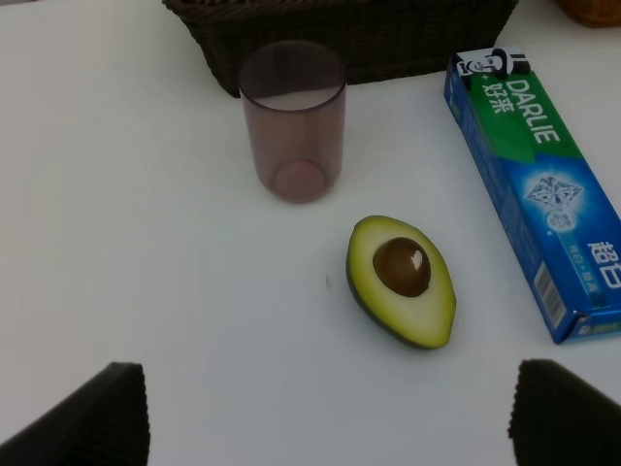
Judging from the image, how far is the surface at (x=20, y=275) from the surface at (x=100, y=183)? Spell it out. Nine centimetres.
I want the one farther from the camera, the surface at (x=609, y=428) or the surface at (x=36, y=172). The surface at (x=36, y=172).
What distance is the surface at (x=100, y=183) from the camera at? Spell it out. Forty-three centimetres.
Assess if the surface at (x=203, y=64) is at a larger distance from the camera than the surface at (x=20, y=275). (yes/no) Yes.
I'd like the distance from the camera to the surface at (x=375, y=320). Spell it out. Thirty-five centimetres.
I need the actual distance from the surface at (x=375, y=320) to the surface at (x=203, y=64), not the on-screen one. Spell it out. Twenty-nine centimetres.
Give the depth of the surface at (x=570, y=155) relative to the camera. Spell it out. Forty centimetres.
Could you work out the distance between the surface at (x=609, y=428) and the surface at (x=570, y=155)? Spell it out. Thirty-four centimetres.
